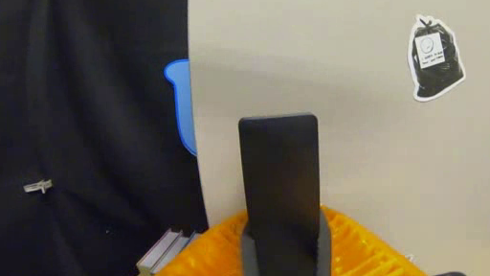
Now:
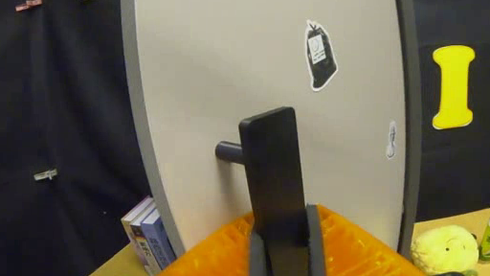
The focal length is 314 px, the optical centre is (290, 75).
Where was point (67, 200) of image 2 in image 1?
[63, 217]
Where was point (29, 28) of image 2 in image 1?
[30, 9]
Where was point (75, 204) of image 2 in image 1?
[72, 222]
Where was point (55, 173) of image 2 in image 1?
[50, 185]
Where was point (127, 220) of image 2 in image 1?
[148, 268]
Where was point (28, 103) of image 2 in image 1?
[22, 99]
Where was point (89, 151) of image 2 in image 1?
[92, 161]
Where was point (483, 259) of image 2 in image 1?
out of view
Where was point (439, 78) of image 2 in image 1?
out of view
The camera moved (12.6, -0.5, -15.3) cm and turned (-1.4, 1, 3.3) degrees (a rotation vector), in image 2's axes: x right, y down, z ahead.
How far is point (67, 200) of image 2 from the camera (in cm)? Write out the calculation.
Match in image 1: (63, 217)
Lens distortion: too large to triangulate
Depth ≈ 82.4 cm
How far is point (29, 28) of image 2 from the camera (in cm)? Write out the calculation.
Match in image 1: (30, 9)
Lens distortion: too large to triangulate
Depth ≈ 79.6 cm
